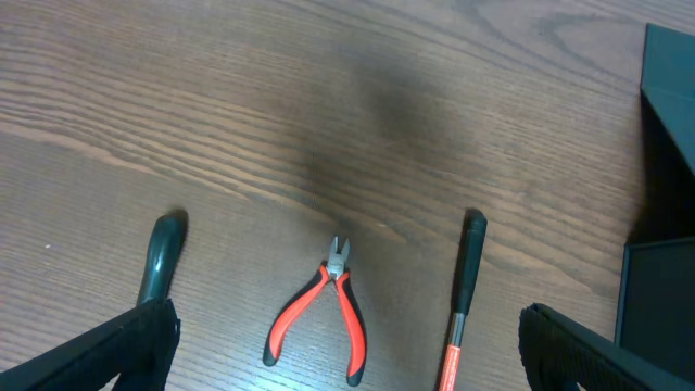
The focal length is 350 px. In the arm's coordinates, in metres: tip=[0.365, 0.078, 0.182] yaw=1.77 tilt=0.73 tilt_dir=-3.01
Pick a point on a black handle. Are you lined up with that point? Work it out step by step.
Black handle: pixel (167, 238)
Where the gripper would land if lowered straight down: (333, 303)
Error right in the picture ≈ -0.127 m
Error up in the picture ≈ 0.047 m
Picture right, in the arm's axes = (cos(yaw), sin(yaw)) = (cos(1.77), sin(1.77)) = (-0.198, 0.980)
Picture up, in the arm's axes = (-sin(yaw), cos(yaw)) = (-0.980, -0.198)
Move = error right × picture right + error up × picture up = -0.127 × (-0.198, 0.980) + 0.047 × (-0.980, -0.198) = (-0.021, -0.134) m
Goal = tip + move = (0.365, 0.078) + (-0.021, -0.134) = (0.344, -0.056) m
Distance to move = √((-0.021)² + (-0.134)²) = 0.136 m
Lined up (within 0.02 m)? 0.136 ≥ 0.02, so no
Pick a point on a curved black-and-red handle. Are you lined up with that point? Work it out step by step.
Curved black-and-red handle: pixel (300, 302)
Where the gripper would land if lowered straight down: (333, 303)
Error right in the picture ≈ -0.025 m
Error up in the picture ≈ 0.001 m
Picture right, in the arm's axes = (cos(yaw), sin(yaw)) = (cos(1.77), sin(1.77)) = (-0.198, 0.980)
Picture up, in the arm's axes = (-sin(yaw), cos(yaw)) = (-0.980, -0.198)
Move = error right × picture right + error up × picture up = -0.025 × (-0.198, 0.980) + 0.001 × (-0.980, -0.198) = (0.004, -0.025) m
Goal = tip + move = (0.365, 0.078) + (0.004, -0.025) = (0.369, 0.053) m
Distance to move = √(0.004² + (-0.025)²) = 0.025 m
Lined up (within 0.02 m)? 0.025 ≥ 0.02, so no
